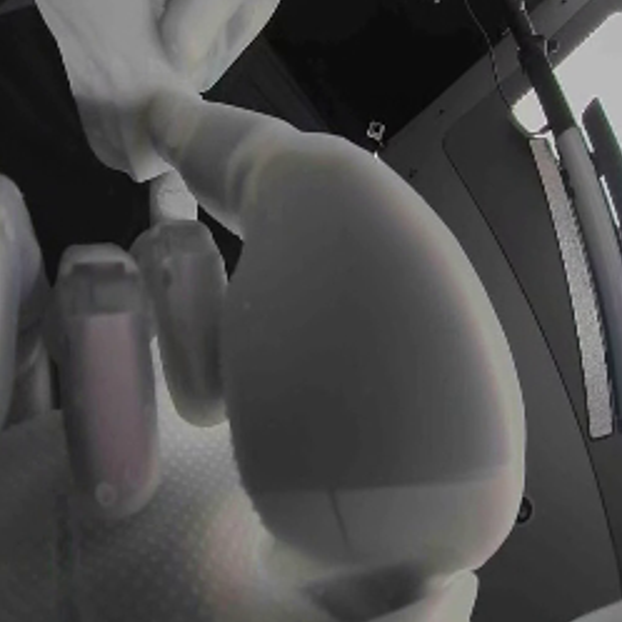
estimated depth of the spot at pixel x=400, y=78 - 2.41 m.
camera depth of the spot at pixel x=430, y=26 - 2.18 m.
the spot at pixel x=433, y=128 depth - 2.36 m.
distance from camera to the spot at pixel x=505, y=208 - 1.66 m.
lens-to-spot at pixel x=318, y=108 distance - 2.50 m.
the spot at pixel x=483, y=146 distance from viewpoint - 1.93 m.
